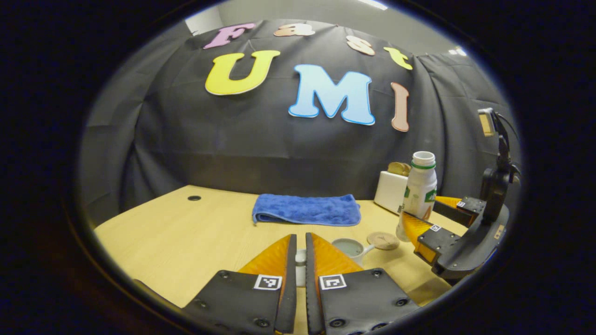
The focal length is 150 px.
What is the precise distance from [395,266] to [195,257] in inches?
16.85

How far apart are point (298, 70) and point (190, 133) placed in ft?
2.128

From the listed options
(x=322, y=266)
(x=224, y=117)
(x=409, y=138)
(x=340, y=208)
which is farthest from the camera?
(x=409, y=138)

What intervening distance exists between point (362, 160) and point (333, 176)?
0.173 metres

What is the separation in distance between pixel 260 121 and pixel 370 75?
68.3 cm

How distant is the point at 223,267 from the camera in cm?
20.0

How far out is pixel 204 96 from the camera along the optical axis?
53.5 cm

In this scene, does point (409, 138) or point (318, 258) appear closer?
point (318, 258)

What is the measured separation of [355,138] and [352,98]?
0.773ft

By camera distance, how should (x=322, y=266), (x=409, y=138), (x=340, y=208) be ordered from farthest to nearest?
(x=409, y=138) > (x=340, y=208) > (x=322, y=266)

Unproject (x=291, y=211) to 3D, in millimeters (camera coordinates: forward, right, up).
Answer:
(476, -32, -151)

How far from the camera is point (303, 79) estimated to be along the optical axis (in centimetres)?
60.7

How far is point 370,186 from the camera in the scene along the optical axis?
72.5 cm

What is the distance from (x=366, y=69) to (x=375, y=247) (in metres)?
0.964

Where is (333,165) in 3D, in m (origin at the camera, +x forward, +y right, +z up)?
(0.685, 0.148, 0.027)

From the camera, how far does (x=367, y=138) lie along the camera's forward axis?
67.5 cm

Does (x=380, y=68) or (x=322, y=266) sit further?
(x=380, y=68)

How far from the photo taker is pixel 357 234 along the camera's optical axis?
0.389 m

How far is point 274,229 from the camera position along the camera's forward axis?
0.399m

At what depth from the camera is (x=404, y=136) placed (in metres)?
0.694

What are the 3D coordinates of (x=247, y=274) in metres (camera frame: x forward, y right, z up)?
(0.061, -0.031, -0.067)

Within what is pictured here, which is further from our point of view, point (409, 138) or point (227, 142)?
point (409, 138)

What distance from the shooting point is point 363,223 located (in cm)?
46.8
